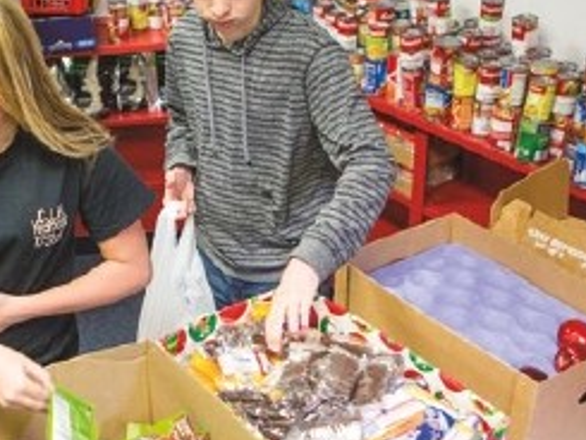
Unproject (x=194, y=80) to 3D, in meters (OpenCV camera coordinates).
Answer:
(-0.22, -0.30, 2.04)

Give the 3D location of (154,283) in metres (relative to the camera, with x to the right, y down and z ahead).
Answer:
(-0.31, 0.14, 2.03)

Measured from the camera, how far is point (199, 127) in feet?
6.85

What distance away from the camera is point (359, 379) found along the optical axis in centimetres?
146

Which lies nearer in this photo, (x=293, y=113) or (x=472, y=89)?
(x=293, y=113)

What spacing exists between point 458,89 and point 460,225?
118 centimetres

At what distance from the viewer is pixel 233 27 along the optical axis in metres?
1.90

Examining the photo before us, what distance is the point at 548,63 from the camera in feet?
9.30

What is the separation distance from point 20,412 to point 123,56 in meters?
2.82

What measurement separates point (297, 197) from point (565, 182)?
624 mm

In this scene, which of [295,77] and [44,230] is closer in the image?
[44,230]

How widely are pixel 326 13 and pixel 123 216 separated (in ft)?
6.57

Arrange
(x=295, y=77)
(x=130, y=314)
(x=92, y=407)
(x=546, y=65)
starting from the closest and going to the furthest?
(x=92, y=407) < (x=295, y=77) < (x=546, y=65) < (x=130, y=314)

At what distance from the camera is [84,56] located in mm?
3916

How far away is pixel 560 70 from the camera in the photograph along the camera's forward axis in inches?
111

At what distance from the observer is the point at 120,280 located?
66.7 inches

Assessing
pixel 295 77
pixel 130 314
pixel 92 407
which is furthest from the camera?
pixel 130 314

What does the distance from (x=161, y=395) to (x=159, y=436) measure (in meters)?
0.10

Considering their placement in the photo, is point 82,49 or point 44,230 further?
point 82,49

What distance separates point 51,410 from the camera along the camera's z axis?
1.29 metres

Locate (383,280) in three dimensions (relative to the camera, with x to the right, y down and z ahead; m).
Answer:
(0.17, 0.12, 1.80)

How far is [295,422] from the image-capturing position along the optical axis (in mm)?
1379

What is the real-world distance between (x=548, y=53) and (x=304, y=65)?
54.2 inches
